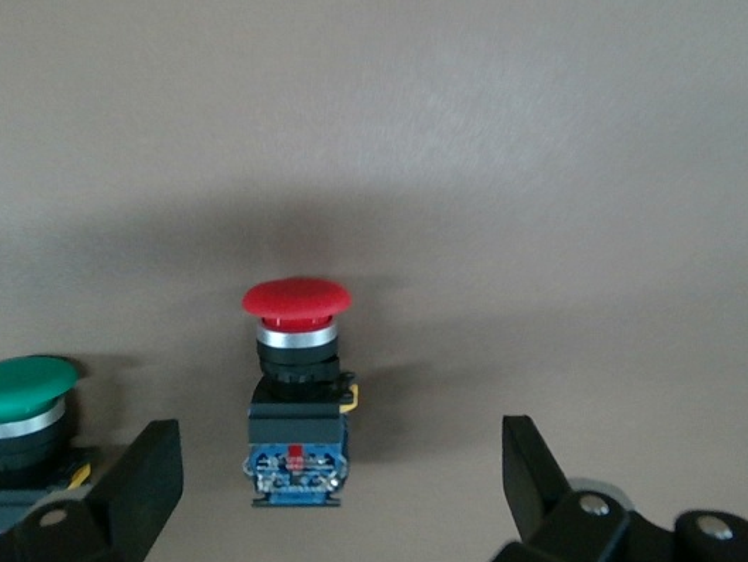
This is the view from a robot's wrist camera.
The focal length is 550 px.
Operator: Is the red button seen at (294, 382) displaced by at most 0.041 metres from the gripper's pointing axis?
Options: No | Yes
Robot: Yes
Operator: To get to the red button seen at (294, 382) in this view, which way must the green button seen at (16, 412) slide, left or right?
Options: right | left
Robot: right
